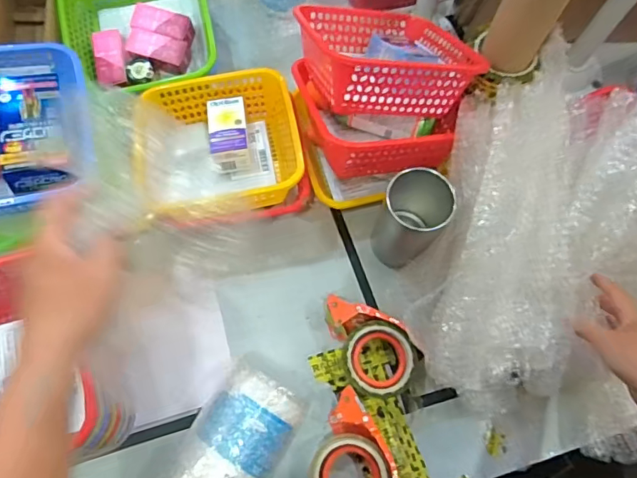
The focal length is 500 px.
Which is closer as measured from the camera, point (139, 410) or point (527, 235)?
point (527, 235)

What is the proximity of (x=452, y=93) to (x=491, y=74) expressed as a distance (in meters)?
0.07

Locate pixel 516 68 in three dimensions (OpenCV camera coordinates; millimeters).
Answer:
(263, -229, 669)

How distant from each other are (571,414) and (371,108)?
1.550ft

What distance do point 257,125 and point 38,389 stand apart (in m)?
0.55

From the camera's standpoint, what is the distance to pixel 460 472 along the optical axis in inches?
27.10

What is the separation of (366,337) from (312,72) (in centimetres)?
39.2

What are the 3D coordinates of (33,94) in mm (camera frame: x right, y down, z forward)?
(-357, -181, 592)

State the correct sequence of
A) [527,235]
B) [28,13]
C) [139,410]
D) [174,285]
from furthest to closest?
[28,13]
[174,285]
[139,410]
[527,235]

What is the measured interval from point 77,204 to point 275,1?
60.8cm

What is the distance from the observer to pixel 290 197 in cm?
75.1

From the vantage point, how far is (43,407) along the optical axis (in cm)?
32.2

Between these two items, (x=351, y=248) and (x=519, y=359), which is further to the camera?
(x=351, y=248)

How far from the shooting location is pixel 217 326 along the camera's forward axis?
725mm

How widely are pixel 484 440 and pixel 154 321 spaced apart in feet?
1.56

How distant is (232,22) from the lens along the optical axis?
0.93 meters

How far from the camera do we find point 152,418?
64.9 cm

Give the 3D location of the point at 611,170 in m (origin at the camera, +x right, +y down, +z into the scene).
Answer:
(0.338, -0.080, 0.593)

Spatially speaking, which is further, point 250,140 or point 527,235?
point 250,140

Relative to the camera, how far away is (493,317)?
1.919 ft

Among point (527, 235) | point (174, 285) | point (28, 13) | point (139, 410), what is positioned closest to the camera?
point (527, 235)

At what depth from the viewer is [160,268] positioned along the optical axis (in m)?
0.72

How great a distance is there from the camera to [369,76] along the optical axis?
23.28 inches
